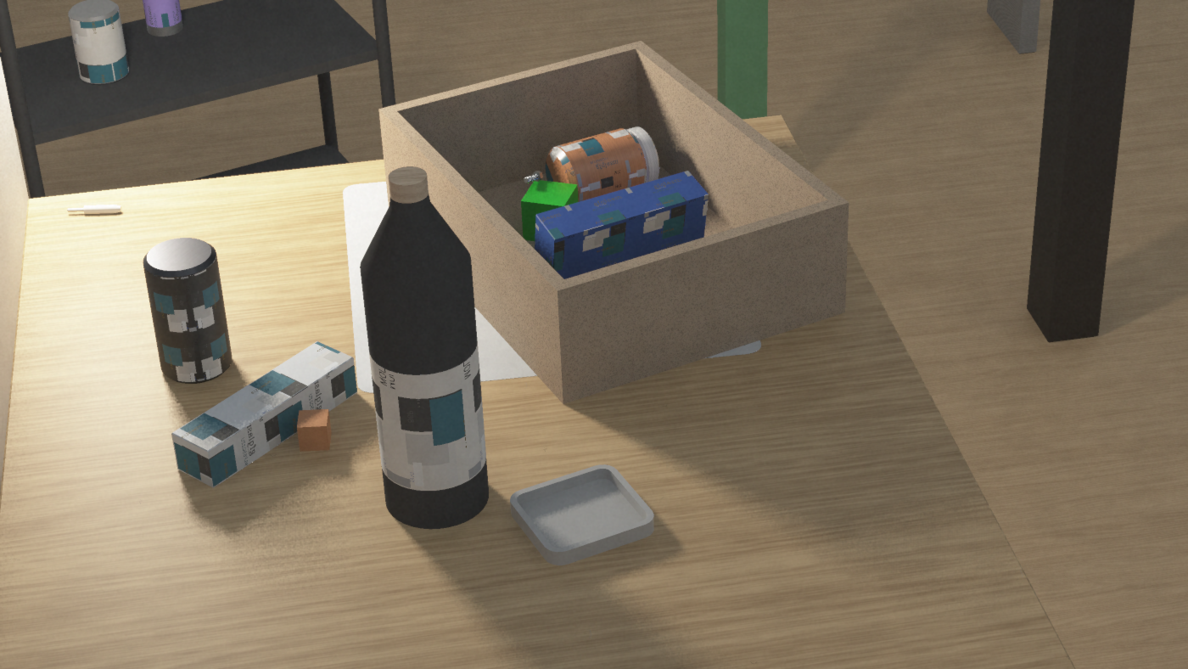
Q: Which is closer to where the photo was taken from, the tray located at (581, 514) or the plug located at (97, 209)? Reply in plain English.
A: Between the plug located at (97, 209) and the tray located at (581, 514), the nearer to the camera turns out to be the tray.
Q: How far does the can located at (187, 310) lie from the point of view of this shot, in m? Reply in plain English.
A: The can located at (187, 310) sits 1.97 metres from the camera.
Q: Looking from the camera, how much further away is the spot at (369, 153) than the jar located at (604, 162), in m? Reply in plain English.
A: Along the viewing axis, the spot at (369, 153) lies beyond the jar located at (604, 162) by 2.16 metres.
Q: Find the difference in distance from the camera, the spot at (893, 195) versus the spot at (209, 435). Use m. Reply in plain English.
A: How much farther the spot at (893, 195) is than the spot at (209, 435) from the camera: 2.28 metres.
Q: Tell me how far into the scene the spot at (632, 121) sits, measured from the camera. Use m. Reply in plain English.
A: Looking through the camera, the spot at (632, 121) is about 2.34 metres away.
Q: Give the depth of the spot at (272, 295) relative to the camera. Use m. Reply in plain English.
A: The estimated depth of the spot at (272, 295) from the camera is 2.14 metres.
